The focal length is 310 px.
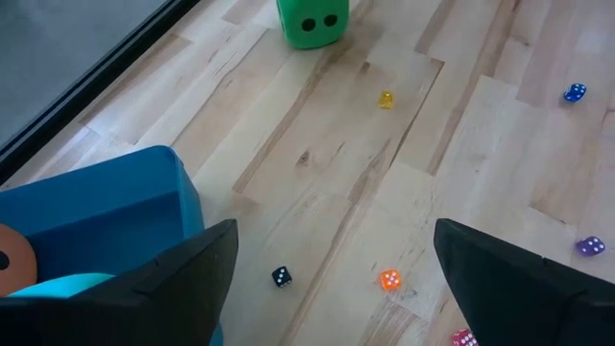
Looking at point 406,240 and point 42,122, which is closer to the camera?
point 406,240

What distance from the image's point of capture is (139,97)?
15.05 inches

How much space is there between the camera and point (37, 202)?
281mm

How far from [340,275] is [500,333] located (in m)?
0.206

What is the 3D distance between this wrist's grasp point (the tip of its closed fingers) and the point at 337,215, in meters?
0.193

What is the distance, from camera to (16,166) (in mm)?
344

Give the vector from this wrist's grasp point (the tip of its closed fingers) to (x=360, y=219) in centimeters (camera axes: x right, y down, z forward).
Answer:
(3.8, 2.3, 18.8)

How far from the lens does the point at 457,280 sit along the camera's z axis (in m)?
0.093

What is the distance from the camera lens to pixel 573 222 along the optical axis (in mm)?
283

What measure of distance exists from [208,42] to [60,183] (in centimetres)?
25.1

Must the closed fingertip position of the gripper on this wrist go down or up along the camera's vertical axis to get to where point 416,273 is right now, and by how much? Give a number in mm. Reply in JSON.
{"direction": "down", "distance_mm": 67}

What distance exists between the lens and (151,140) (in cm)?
35.3

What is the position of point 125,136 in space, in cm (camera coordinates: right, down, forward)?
(-21.3, -4.5, 35.7)

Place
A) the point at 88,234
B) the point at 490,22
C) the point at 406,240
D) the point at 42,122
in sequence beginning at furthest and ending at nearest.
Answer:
the point at 490,22, the point at 42,122, the point at 88,234, the point at 406,240

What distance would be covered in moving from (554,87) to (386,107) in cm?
19.4

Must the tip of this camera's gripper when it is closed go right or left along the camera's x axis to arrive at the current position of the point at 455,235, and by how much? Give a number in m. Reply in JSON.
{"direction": "right", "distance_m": 0.034}

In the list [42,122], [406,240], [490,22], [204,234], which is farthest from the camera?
[490,22]

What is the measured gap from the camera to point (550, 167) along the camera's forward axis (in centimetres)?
30.9

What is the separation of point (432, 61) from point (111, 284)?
40.6 cm

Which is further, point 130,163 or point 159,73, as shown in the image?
point 159,73

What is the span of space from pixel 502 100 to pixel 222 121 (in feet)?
1.045

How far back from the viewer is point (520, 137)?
326mm

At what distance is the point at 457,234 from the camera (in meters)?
0.093

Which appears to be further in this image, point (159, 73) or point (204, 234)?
point (159, 73)

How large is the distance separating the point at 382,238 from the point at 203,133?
0.743ft

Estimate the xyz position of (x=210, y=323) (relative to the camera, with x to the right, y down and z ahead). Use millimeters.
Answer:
(-27, 40, 85)

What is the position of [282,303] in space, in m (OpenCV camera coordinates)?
(-0.024, 0.110, 0.268)
